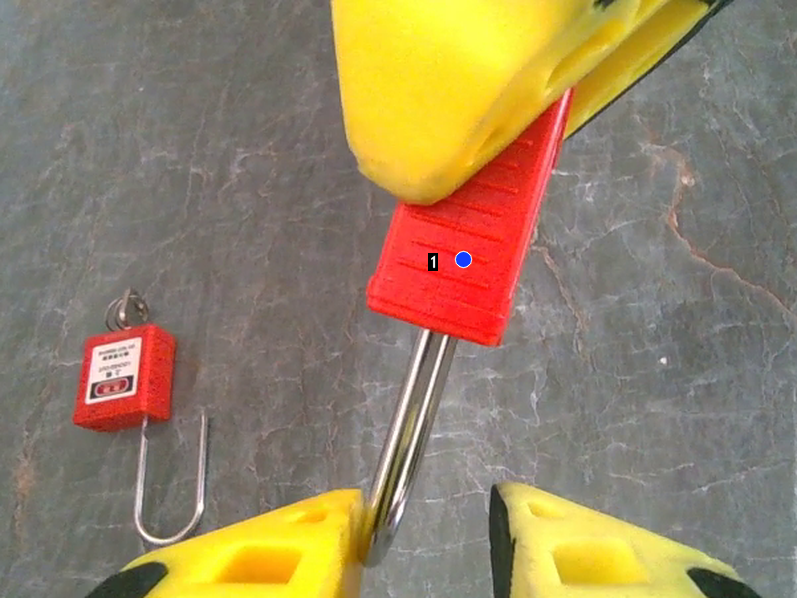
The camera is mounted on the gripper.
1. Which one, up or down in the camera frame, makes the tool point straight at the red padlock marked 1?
Up
